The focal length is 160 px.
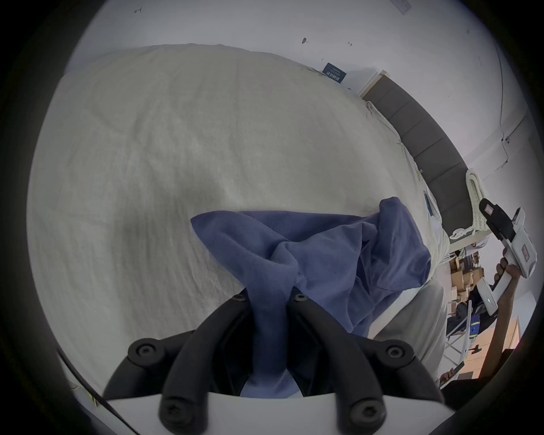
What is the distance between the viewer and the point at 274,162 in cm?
21.2

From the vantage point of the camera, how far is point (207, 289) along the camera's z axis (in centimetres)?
12.5

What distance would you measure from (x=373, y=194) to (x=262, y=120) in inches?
10.57

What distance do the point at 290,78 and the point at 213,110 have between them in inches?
15.70

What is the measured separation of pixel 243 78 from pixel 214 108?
0.619ft

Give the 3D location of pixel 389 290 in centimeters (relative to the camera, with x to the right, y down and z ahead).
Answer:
(17.6, 11.0, 18.4)

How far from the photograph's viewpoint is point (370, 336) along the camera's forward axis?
19.2cm

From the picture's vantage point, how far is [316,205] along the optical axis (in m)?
0.214

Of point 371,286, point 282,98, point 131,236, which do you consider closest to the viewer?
point 131,236

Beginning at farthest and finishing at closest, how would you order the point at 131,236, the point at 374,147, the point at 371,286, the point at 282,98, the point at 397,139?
1. the point at 397,139
2. the point at 374,147
3. the point at 282,98
4. the point at 371,286
5. the point at 131,236

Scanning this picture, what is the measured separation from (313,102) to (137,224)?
480 mm

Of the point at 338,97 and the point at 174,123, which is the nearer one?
the point at 174,123

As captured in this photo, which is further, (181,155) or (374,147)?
(374,147)

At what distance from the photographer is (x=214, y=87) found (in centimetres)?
23.3

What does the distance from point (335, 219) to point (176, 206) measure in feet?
0.617

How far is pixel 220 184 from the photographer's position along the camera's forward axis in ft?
0.547

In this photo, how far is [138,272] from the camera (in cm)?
10.2

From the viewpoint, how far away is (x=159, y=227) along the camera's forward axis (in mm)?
125

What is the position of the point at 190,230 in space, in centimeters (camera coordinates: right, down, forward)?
(-7.6, 1.2, 13.7)

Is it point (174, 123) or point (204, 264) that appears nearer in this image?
point (204, 264)

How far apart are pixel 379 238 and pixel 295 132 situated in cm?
22.6

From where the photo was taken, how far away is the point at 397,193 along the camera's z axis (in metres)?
0.381

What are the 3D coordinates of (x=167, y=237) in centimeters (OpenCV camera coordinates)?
(-9.5, 1.8, 12.5)
